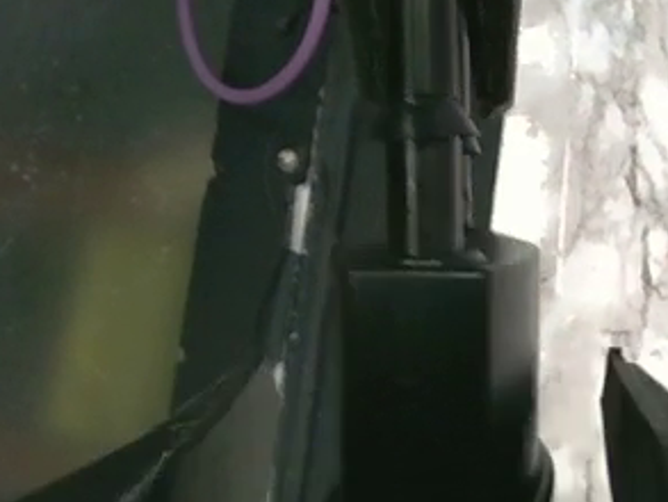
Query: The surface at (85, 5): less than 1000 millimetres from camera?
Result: Yes
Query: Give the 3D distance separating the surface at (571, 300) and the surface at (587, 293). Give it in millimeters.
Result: 8
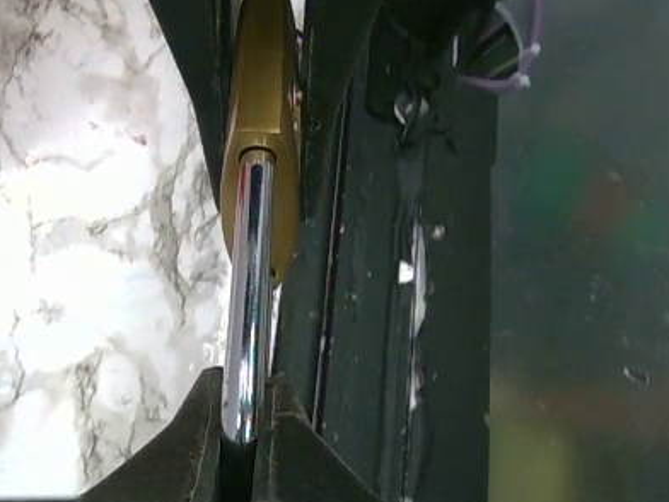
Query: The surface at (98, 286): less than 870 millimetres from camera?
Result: Yes
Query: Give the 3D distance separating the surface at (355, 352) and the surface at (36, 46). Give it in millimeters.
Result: 292
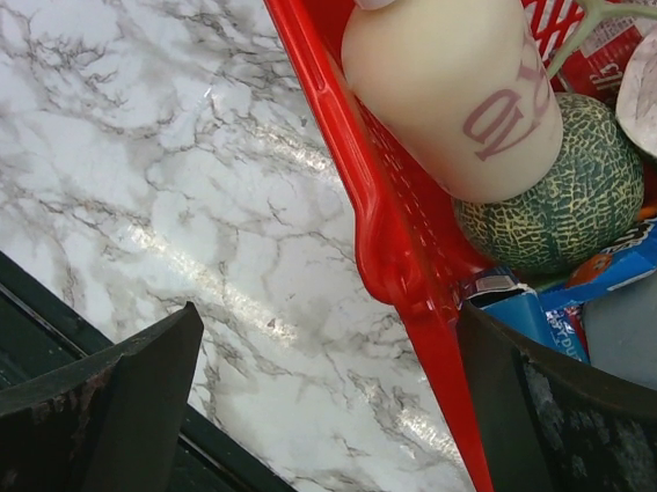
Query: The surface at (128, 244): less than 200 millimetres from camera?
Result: No
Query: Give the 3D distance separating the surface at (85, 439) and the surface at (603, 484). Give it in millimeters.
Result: 88
